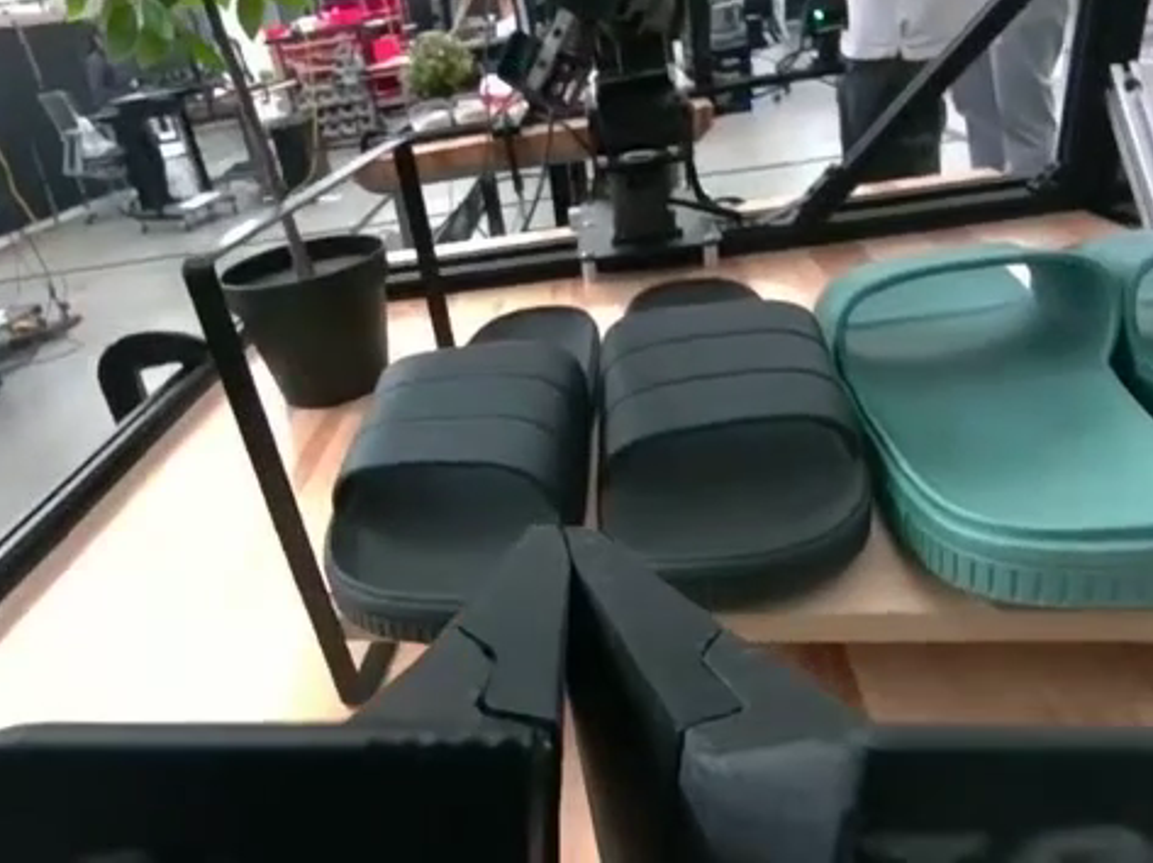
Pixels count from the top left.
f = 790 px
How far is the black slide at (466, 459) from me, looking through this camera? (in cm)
Estimated at 28.0 cm.
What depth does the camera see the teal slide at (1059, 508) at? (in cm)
That's 24.0 cm.
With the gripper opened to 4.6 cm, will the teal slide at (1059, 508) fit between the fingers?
No
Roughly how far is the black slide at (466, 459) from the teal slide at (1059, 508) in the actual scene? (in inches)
Roughly 7.4 in in a straight line.
